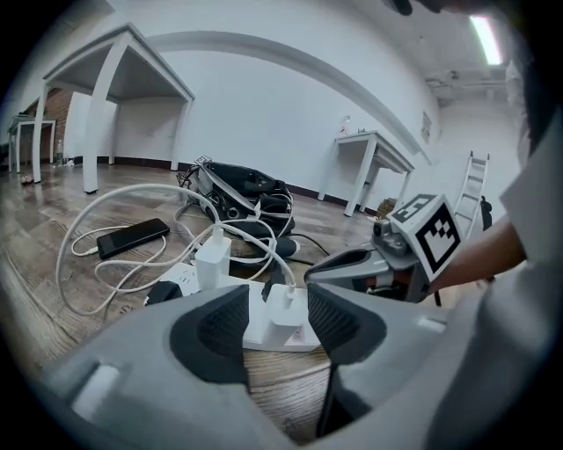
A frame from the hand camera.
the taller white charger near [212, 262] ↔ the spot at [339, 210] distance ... 1.34 m.
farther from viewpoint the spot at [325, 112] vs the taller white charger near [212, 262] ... The spot at [325, 112].
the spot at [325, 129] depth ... 1.28 m.
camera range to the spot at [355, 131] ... 1.35 m.
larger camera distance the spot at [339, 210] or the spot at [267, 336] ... The spot at [339, 210].
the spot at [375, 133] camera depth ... 0.83 m.
